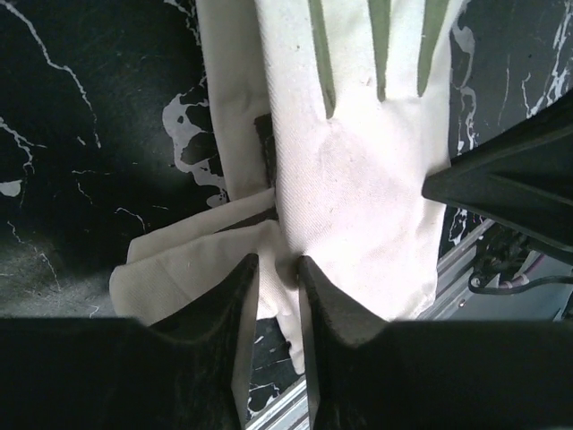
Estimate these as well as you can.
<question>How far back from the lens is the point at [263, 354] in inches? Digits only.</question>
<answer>8.2</answer>
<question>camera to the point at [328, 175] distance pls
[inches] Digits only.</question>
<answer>5.8</answer>
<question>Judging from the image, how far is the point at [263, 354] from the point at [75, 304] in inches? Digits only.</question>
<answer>4.5</answer>
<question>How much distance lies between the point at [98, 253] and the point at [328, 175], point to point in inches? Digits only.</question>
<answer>3.7</answer>
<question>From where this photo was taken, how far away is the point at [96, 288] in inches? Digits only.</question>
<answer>5.2</answer>
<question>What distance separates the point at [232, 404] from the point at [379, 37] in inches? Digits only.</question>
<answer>5.3</answer>
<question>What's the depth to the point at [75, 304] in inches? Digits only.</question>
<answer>5.1</answer>
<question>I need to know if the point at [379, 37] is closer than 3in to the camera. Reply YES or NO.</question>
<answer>NO</answer>
